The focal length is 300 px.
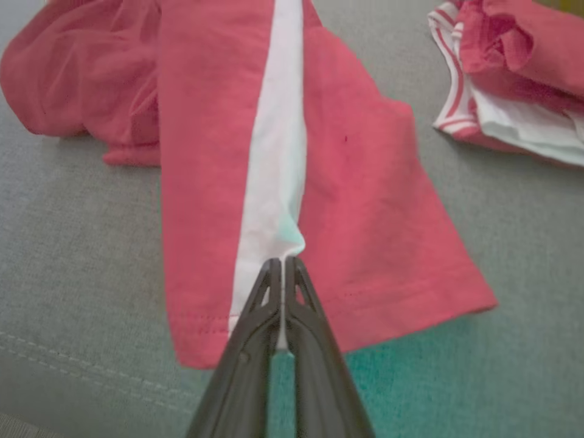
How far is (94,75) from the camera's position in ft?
0.519

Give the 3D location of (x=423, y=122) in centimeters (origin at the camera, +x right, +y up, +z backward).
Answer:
(8.1, 5.9, -19.2)

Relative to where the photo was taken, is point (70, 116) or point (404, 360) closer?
point (404, 360)

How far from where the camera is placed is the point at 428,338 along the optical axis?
0.418 feet

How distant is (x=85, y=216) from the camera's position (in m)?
0.160

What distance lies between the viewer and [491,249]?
14.6 cm

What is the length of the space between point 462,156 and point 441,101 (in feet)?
0.163

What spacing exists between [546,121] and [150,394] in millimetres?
241

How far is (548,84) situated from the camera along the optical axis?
173mm

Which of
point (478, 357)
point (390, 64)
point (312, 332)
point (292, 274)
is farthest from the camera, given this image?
point (390, 64)

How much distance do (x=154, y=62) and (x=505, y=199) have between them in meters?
0.199

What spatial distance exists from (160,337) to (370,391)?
95 mm

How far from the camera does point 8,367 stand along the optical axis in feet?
0.425

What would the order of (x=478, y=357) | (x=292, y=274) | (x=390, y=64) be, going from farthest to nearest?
(x=390, y=64), (x=478, y=357), (x=292, y=274)

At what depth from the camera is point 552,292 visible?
0.444 ft

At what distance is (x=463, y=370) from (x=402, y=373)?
1.00 inches

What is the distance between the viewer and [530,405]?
0.115 metres

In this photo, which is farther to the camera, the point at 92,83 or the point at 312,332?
the point at 92,83

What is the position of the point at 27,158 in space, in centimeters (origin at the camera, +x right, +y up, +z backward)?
(-16.7, 3.9, -18.1)

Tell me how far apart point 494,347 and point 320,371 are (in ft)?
0.342

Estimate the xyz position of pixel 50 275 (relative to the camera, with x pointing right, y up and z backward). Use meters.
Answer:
(-0.125, -0.029, -0.146)

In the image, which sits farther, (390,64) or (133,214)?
(390,64)

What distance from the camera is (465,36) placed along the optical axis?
22.4 cm
